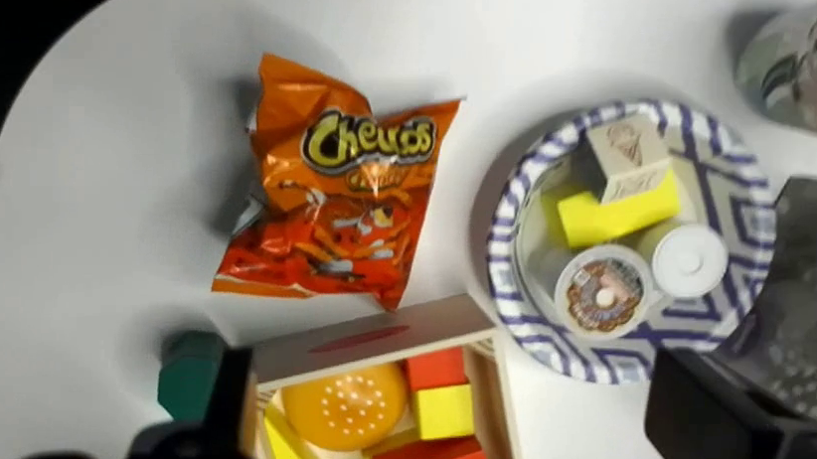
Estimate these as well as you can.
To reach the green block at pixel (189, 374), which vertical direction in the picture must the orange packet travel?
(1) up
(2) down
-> 2
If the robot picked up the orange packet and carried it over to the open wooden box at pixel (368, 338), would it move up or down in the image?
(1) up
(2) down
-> 2
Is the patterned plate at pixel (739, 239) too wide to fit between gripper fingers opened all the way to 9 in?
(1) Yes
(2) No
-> 2
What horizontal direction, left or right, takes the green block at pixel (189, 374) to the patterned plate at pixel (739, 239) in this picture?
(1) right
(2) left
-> 1
